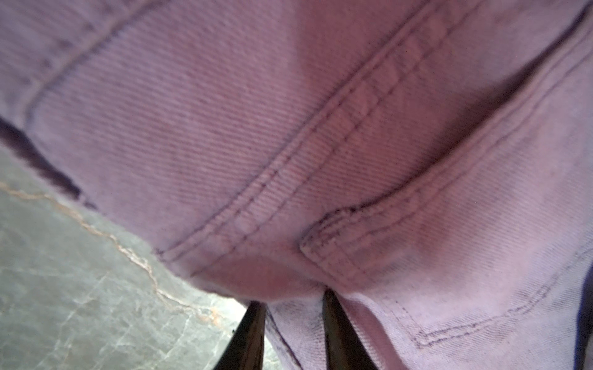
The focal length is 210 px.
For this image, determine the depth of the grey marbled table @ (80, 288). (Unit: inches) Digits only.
3.3

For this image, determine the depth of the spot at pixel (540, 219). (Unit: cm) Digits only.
9.4

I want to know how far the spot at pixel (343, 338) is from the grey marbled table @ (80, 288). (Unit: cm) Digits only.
10.4

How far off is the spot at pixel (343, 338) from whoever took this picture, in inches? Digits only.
2.6

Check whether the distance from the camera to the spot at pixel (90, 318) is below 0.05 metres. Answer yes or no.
no

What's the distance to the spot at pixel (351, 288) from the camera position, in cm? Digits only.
9.2

